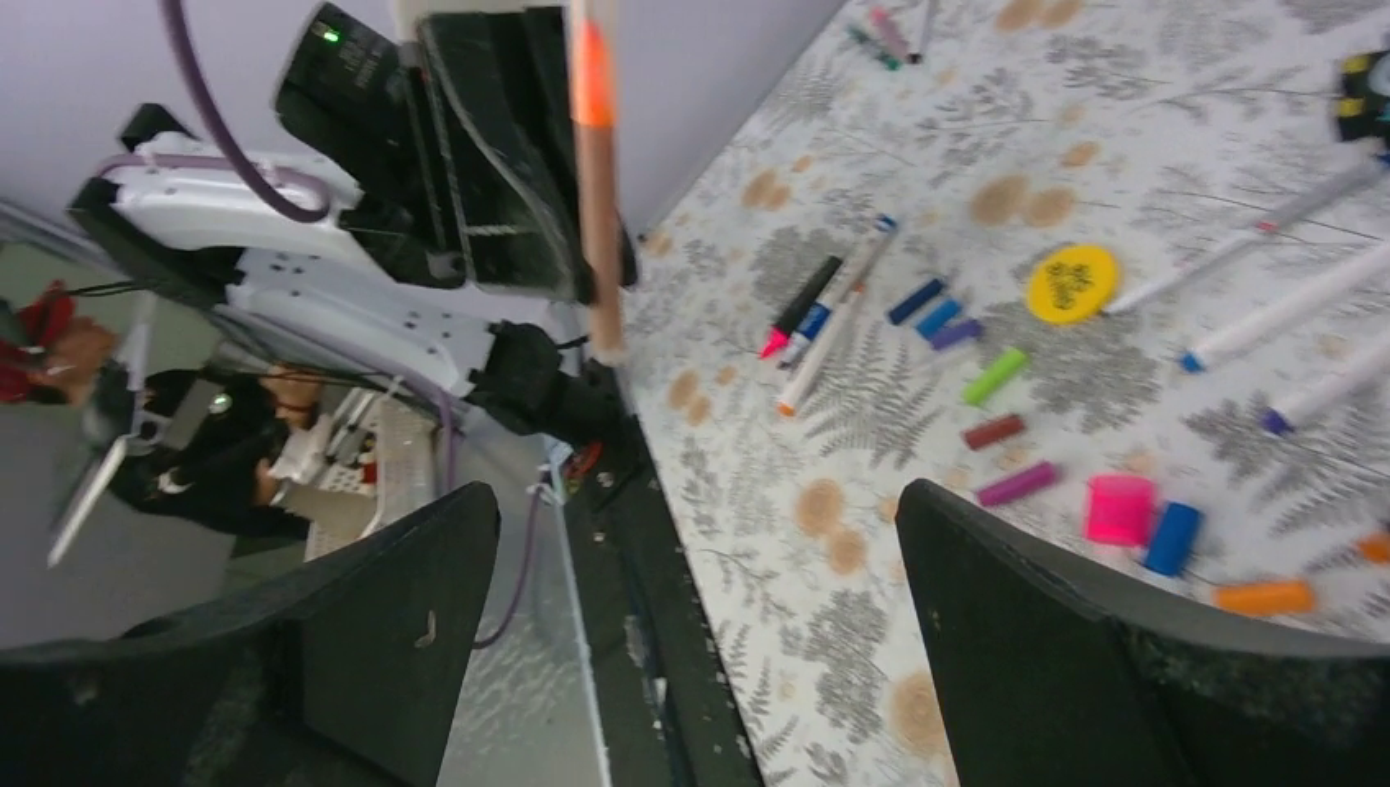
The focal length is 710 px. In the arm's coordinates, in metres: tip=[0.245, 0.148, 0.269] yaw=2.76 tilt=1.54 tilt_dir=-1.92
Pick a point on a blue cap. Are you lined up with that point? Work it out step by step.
Blue cap: pixel (1171, 545)
Where the gripper would land, going straight down: (1140, 712)
Error right in the image ~ 0.038 m
Error up in the image ~ 0.059 m
Image right, in the arm's axes = (cos(yaw), sin(yaw)) = (cos(2.76), sin(2.76)) = (-0.928, 0.372)
Image up, in the arm's axes = (-sin(yaw), cos(yaw)) = (-0.372, -0.928)
Move = error right * image right + error up * image up = 0.038 * (-0.928, 0.372) + 0.059 * (-0.372, -0.928) = (-0.057, -0.041) m
Target = tip + move = (0.245, 0.148) + (-0.057, -0.041) = (0.188, 0.107) m
Length of the move = sqrt((-0.057)**2 + (-0.041)**2) = 0.070 m
Lined up (within 0.02 m)? 0.070 >= 0.02, so no
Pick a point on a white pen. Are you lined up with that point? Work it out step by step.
White pen: pixel (799, 386)
Where the gripper would land, going straight down: (1140, 712)
Error right in the image ~ -0.146 m
Error up in the image ~ 0.252 m
Image right, in the arm's axes = (cos(yaw), sin(yaw)) = (cos(2.76), sin(2.76)) = (-0.928, 0.372)
Image up, in the arm's axes = (-sin(yaw), cos(yaw)) = (-0.372, -0.928)
Move = error right * image right + error up * image up = -0.146 * (-0.928, 0.372) + 0.252 * (-0.372, -0.928) = (0.042, -0.288) m
Target = tip + move = (0.245, 0.148) + (0.042, -0.288) = (0.287, -0.140) m
Length of the move = sqrt(0.042**2 + (-0.288)**2) = 0.291 m
Lined up (within 0.02 m)? 0.291 >= 0.02, so no
